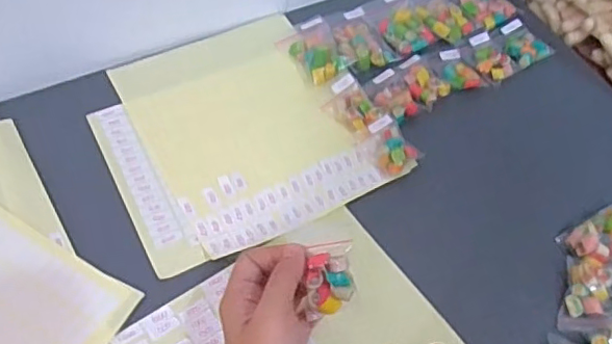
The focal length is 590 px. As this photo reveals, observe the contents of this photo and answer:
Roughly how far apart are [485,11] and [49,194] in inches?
15.93

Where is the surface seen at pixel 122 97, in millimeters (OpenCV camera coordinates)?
(-148, -60, 505)

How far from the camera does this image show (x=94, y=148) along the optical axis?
477 mm

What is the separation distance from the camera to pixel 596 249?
1.300 ft

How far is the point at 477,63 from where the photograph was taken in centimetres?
51.7

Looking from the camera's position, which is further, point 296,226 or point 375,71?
point 375,71

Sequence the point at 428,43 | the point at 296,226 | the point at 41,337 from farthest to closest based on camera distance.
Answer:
the point at 428,43, the point at 296,226, the point at 41,337

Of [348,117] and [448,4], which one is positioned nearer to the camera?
[348,117]

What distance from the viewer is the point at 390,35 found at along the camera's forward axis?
53.2 centimetres

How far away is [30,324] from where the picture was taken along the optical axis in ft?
1.274

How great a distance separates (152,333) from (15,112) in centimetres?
22.7

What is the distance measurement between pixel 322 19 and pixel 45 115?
0.246 metres

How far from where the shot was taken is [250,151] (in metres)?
0.473

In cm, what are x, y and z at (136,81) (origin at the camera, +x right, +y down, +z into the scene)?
(-13.9, -7.4, 51.5)

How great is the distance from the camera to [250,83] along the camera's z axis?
0.515 m

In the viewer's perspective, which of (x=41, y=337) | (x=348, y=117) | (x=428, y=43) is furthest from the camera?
(x=428, y=43)

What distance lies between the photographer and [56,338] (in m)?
0.383

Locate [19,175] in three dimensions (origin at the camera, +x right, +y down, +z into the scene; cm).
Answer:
(-20.9, 0.4, 45.9)

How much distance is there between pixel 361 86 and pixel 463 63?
3.66 inches

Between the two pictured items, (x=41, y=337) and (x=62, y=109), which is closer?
(x=41, y=337)

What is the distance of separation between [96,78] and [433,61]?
0.929ft

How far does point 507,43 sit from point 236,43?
24.2cm

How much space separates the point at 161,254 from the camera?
16.52 inches
